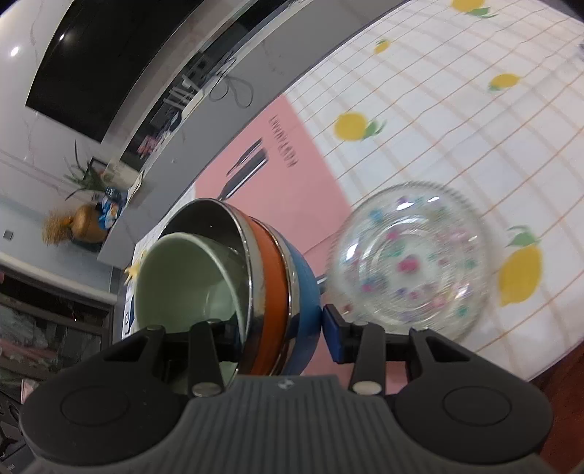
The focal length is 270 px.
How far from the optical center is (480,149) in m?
0.21

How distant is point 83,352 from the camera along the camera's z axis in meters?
2.00

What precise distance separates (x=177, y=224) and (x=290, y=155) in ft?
0.91

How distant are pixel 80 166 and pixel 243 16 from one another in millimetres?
1513

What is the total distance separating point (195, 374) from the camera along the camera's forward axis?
0.06 m

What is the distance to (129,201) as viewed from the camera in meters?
1.65

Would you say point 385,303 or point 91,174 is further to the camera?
point 91,174

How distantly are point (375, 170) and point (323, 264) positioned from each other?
0.394ft

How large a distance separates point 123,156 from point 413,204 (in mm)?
2023

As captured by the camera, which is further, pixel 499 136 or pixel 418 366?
pixel 499 136

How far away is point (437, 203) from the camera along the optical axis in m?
0.21

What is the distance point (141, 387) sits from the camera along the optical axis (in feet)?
0.17

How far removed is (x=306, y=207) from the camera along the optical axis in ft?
1.11

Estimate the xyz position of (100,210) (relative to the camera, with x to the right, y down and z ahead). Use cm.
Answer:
(-155.7, -29.6, 187.1)

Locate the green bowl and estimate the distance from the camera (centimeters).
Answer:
(189, 280), 16.1 centimeters

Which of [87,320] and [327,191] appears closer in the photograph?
[327,191]

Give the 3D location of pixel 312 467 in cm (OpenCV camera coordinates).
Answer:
(0.4, 3.7, 3.5)

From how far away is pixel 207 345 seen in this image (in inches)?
3.16
